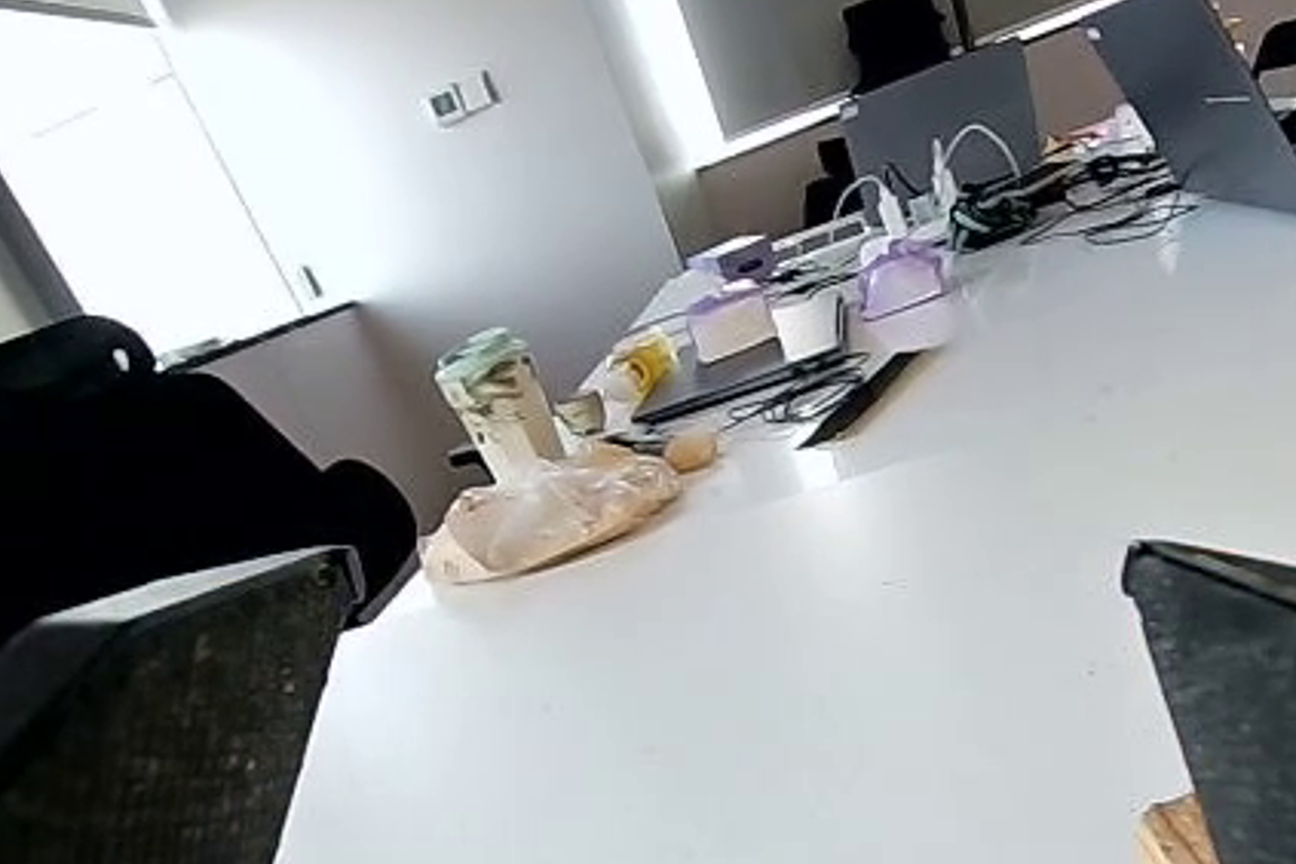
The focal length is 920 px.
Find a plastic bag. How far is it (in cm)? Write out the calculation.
Pixel: (580, 504)
Edge pixels: (424, 558), (672, 469)
Size in pixels = sqrt((672 - 424)^2 + (558 - 469)^2) = 263 px
Actual size: about 20.7 cm
Depth = focal length * actual size / size in pixels = 920 * 20.7 / 263 = 72.4 cm
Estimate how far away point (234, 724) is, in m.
0.076
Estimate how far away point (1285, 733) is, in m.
0.072
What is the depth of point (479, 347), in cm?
79.3
